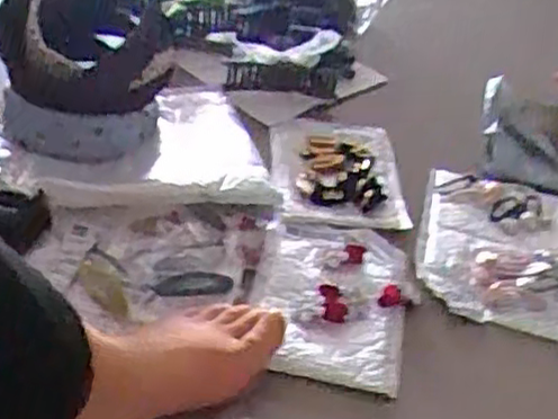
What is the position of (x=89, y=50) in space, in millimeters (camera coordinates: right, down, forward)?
(-223, -187, 930)

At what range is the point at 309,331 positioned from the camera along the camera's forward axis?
62.3 cm

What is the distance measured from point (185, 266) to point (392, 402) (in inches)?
7.60

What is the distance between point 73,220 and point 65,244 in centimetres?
2.5

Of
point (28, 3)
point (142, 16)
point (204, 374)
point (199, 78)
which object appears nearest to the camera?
point (204, 374)

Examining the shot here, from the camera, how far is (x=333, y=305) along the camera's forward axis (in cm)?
64.4

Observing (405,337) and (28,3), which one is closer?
(405,337)

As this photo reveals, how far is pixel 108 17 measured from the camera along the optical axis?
83.6 cm

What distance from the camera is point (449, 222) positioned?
0.765m

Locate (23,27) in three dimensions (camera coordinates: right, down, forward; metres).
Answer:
(-0.239, -0.170, 0.736)

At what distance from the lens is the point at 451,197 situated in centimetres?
78.5

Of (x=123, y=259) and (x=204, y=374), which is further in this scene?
(x=123, y=259)

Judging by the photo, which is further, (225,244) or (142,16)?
(142,16)

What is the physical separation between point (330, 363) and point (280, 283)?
87 mm

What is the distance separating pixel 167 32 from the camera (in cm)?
81.0

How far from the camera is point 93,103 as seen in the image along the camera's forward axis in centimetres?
72.0

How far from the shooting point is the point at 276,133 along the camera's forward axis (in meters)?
0.842

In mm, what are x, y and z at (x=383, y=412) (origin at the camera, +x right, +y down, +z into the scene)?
(75, 147, 582)

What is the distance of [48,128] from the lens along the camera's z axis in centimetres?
75.2

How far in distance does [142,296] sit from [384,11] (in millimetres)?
668

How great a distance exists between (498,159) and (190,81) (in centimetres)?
34.9

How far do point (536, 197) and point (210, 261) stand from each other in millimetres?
354

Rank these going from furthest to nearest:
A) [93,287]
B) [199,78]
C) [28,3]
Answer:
1. [199,78]
2. [28,3]
3. [93,287]
